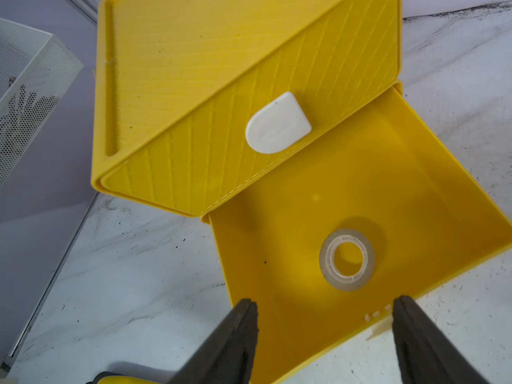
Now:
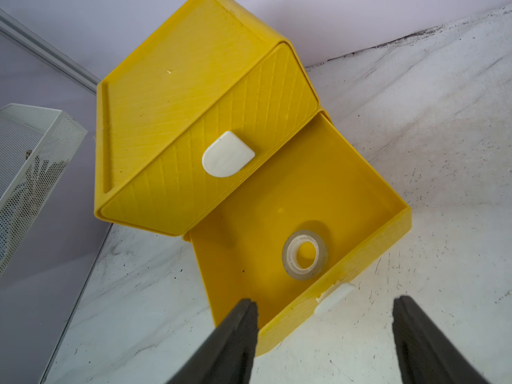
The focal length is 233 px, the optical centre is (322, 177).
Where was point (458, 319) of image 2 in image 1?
[510, 353]
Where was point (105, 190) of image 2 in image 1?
[108, 151]
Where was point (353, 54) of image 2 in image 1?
[405, 20]
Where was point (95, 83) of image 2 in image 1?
[92, 6]
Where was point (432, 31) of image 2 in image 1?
[508, 5]
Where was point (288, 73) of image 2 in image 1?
[383, 19]
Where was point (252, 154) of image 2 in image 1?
[308, 128]
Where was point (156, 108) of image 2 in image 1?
[182, 43]
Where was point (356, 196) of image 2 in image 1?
[415, 197]
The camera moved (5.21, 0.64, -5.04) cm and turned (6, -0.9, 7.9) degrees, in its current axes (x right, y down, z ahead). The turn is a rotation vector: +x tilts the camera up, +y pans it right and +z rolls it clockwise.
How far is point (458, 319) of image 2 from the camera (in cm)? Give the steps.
Match in image 1: (510, 353)
Lens distortion: small, but non-square pixels can throw off triangulation
Depth by eye ≈ 24.3 cm
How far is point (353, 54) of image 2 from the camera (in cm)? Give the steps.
Match in image 1: (405, 20)
Lens distortion: small, but non-square pixels can throw off triangulation
Depth by eye ≈ 47.2 cm
